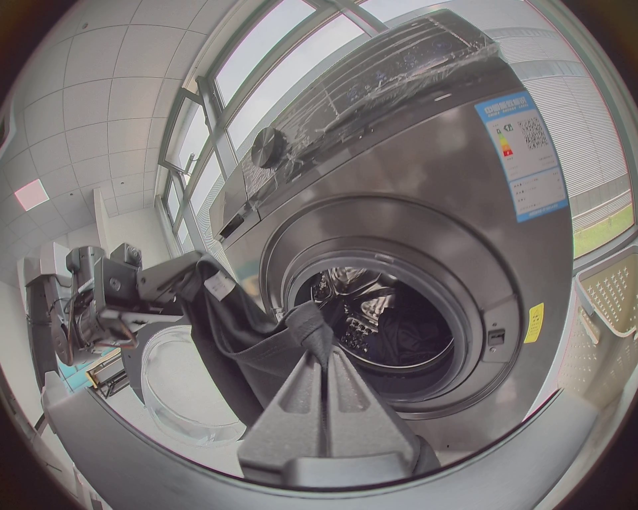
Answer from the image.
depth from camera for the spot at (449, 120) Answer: 10.2cm
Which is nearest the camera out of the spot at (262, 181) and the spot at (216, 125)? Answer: The spot at (262, 181)
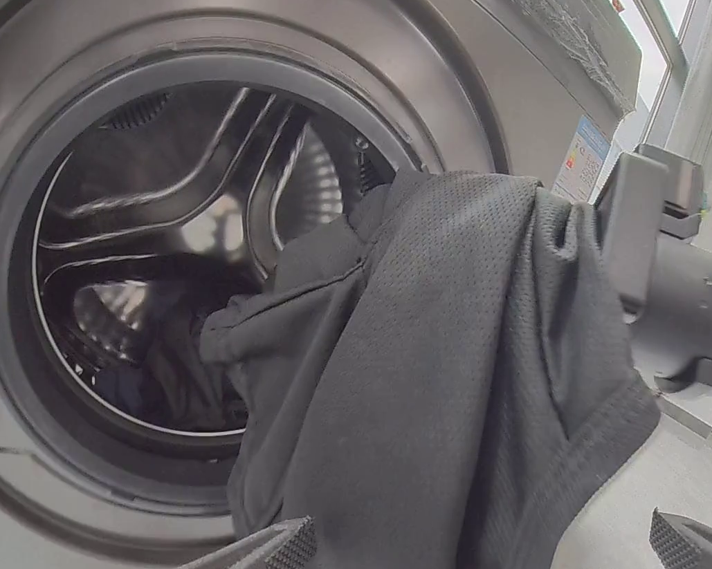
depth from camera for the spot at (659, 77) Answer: 139.1cm
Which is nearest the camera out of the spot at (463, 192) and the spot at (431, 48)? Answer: The spot at (463, 192)
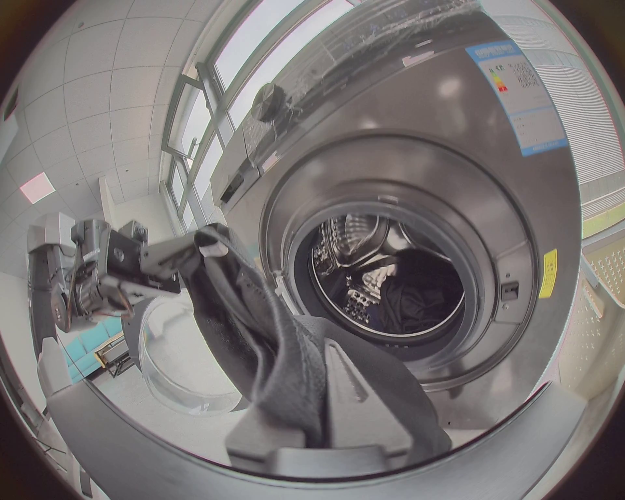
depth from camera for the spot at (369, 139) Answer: 15.1cm
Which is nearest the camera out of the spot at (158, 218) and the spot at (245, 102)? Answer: The spot at (245, 102)
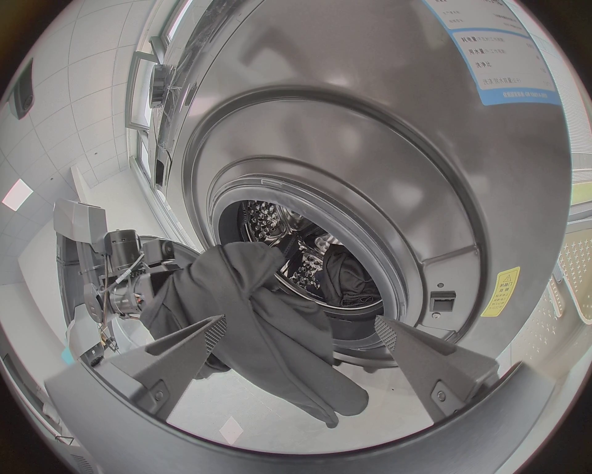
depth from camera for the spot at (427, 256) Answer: 9.4cm
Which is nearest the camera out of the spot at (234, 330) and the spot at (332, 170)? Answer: The spot at (332, 170)
